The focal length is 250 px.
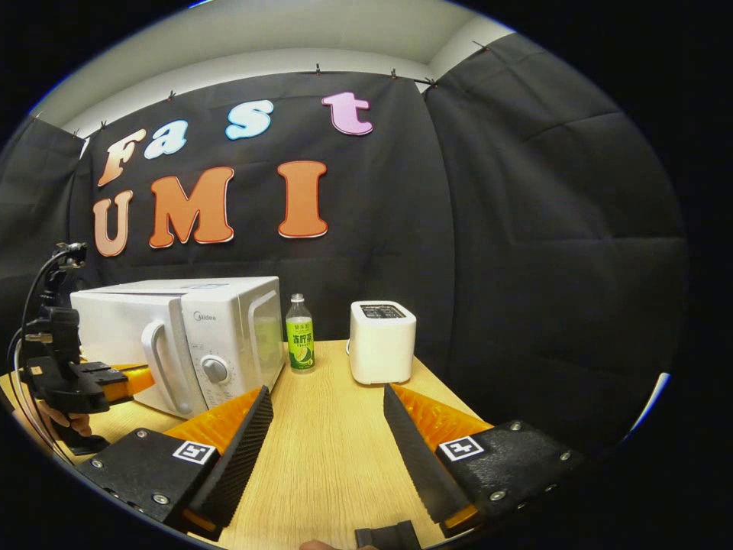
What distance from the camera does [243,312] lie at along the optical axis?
307 mm

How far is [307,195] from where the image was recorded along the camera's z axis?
742mm

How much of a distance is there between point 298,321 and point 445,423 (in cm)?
46.5

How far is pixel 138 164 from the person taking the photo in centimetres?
56.1

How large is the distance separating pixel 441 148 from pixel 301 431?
110.9cm

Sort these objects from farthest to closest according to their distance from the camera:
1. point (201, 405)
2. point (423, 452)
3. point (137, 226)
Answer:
point (137, 226), point (201, 405), point (423, 452)

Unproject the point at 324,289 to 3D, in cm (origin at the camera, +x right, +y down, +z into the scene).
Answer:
(-13.3, 5.2, 77.4)

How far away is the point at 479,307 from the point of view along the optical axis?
751 millimetres

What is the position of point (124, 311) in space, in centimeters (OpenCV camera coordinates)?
(-36.4, 6.2, 22.8)

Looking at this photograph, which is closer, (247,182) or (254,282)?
(254,282)

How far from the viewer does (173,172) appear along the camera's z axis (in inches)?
24.19

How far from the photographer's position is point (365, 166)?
0.775 meters

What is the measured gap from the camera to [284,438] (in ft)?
0.909

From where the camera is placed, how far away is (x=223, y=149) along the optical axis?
0.660 meters

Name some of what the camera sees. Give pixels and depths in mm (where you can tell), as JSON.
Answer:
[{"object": "clear bottle", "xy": [299, 334]}, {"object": "pale wood-grain table", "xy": [322, 458], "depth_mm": 240}]

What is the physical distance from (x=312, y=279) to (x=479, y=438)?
733mm

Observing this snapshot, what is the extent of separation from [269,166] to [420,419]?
0.864m

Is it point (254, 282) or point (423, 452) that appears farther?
point (254, 282)
